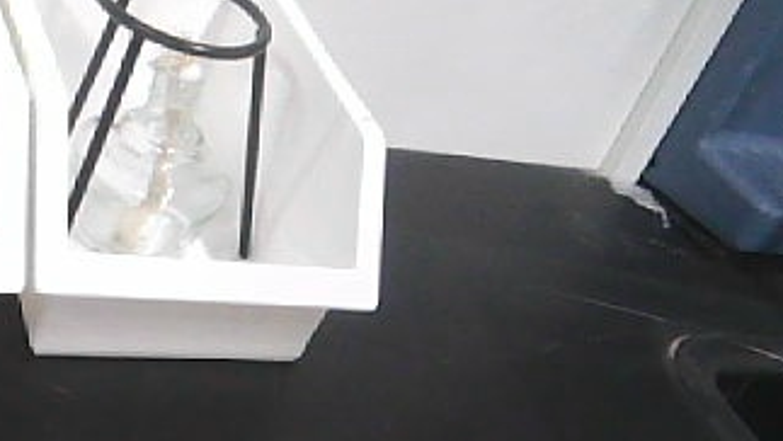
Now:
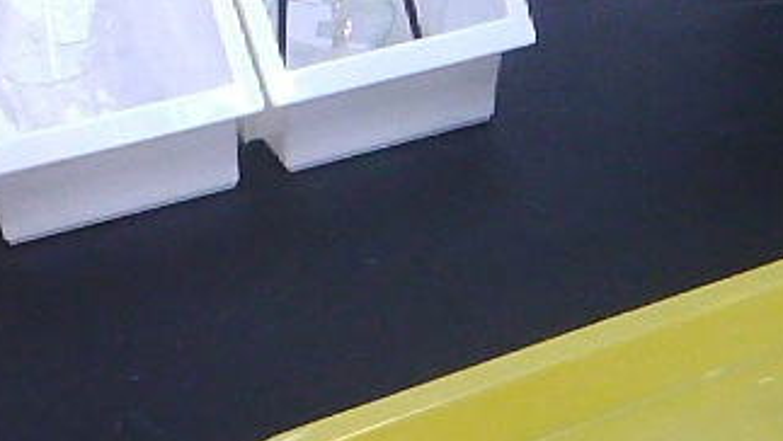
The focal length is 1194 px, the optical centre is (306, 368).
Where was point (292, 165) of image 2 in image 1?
[40, 347]
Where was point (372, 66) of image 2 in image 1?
[170, 276]
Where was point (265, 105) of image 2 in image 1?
[23, 287]
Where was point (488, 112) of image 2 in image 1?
[294, 354]
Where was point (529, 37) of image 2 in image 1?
[369, 302]
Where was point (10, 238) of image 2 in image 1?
out of view
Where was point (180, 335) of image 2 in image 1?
out of view
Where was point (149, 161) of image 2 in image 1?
out of view
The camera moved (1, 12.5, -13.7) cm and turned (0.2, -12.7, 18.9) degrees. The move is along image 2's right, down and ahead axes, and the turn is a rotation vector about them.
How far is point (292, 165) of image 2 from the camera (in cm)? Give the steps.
Match in image 1: (40, 347)
Lens distortion: small
Corrected for the turn = (40, 347) rotated by (-0.2, 12.7, -18.9) degrees = (312, 394)
Parallax in y = 394 − 165 = 229 px
Pixels from centre = 394 − 368 = 26 px
Depth = (focal length × move down − pixels from centre × move ahead) / parallax = (1194 × 12.5 − 26 × (-13.7)) / 229 = (14925 − (-356.2)) / 229 = 15281.2 / 229 = 66.7 cm
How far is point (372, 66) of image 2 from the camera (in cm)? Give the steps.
Match in image 1: (170, 276)
Lens distortion: small
Corrected for the turn = (170, 276) rotated by (-0.2, 12.7, -18.9) degrees = (409, 286)
Parallax in y = 286 − 66 = 220 px
Pixels from centre = 286 − 368 = -82 px
Depth = (focal length × move down − pixels from centre × move ahead) / parallax = (1194 × 12.5 − (-82) × (-13.7)) / 220 = (14925 − 1123.4) / 220 = 13801.6 / 220 = 62.7 cm
